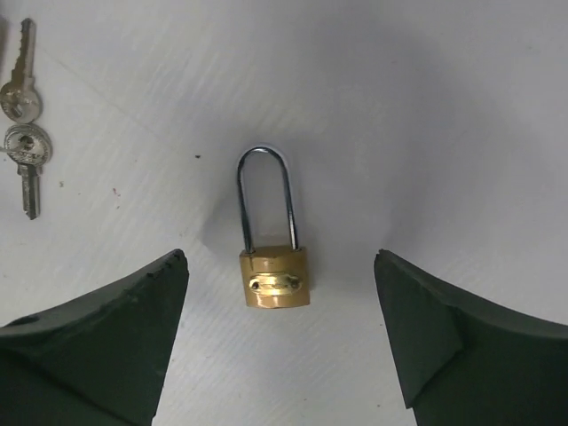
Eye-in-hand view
- Figure out the distance from the fingertips to the brass padlock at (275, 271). (Unit: centimeters) Leave out the unit.
= 0.7
- What distance lies between the small silver key at (30, 142) and the tips of the gripper? (Unit: centimeters) Leave out the unit.
= 12.6
